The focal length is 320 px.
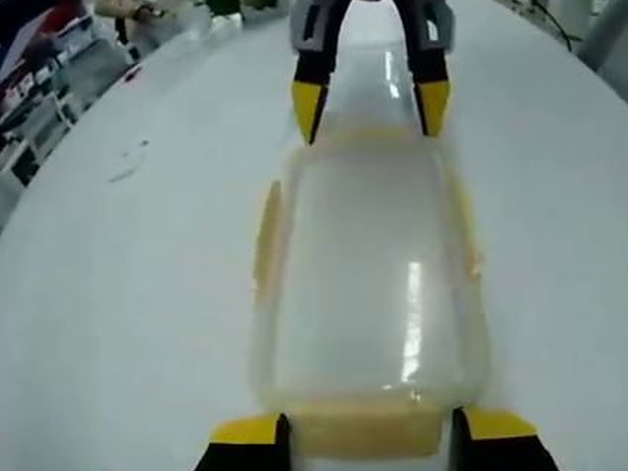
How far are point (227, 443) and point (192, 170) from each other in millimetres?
240

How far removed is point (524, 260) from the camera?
14.0cm

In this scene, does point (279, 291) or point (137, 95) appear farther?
point (137, 95)

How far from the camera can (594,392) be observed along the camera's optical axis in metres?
0.09

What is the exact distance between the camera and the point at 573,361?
0.10 meters

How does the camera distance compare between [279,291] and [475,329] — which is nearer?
[475,329]

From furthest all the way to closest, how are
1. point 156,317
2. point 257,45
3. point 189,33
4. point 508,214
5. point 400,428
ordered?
point 189,33
point 257,45
point 156,317
point 508,214
point 400,428

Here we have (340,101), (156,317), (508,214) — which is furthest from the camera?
(340,101)

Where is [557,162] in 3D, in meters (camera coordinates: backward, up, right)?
(-0.175, 0.059, 0.172)

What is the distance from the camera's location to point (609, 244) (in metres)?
0.13

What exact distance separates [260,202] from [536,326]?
0.18 meters

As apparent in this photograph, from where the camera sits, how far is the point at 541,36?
0.34m

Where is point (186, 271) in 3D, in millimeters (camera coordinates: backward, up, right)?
(-196, -21, -85)

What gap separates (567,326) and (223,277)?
0.19 metres

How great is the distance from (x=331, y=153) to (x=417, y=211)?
84 millimetres

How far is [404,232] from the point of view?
0.17m

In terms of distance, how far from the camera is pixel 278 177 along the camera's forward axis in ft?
0.74

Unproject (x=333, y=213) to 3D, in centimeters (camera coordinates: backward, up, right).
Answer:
(-19.1, 1.3, 1.1)

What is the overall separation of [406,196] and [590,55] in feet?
1.44

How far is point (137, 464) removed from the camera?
0.404 ft

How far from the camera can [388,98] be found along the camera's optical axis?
0.27 metres

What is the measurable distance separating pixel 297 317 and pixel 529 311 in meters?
0.12
